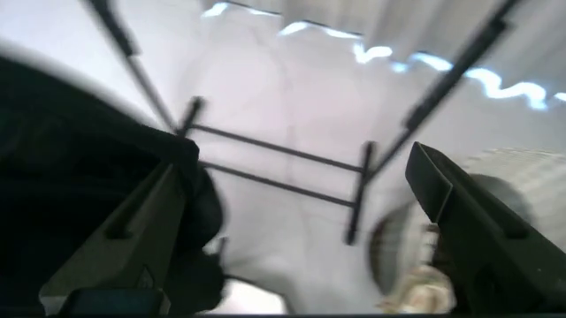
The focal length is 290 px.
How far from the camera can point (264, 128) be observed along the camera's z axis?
1.153m

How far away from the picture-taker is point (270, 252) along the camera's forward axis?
96.5 cm

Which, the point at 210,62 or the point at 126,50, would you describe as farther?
the point at 210,62

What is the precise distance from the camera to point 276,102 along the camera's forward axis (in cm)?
120.3

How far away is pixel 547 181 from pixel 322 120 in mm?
714

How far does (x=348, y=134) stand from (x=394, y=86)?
12.89 inches

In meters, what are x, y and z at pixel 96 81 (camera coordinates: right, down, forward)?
(-0.789, -0.331, 1.217)

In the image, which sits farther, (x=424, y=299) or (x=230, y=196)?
(x=230, y=196)

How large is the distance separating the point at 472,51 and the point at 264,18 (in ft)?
3.742

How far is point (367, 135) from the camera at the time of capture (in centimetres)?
114.8

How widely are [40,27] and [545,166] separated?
1.963 m

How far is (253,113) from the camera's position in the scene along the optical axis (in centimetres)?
117.9

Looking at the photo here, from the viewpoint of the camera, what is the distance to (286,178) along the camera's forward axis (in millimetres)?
1070

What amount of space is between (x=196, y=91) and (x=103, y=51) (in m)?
0.489

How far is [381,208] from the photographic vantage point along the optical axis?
1.025 m

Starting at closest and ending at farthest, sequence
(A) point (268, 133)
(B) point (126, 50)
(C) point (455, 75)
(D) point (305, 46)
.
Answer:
(C) point (455, 75)
(B) point (126, 50)
(A) point (268, 133)
(D) point (305, 46)

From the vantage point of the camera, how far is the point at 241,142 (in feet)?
3.692

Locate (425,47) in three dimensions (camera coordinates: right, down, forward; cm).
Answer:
(63.0, -48.9, 124.9)

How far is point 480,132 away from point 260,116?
89.6cm

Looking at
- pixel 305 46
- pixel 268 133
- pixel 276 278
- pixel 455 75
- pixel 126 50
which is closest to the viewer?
pixel 455 75

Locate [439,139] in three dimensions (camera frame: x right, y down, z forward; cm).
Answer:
(63.3, -8.0, 114.5)

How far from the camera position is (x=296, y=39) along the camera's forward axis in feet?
4.376

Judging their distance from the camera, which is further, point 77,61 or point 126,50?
point 77,61
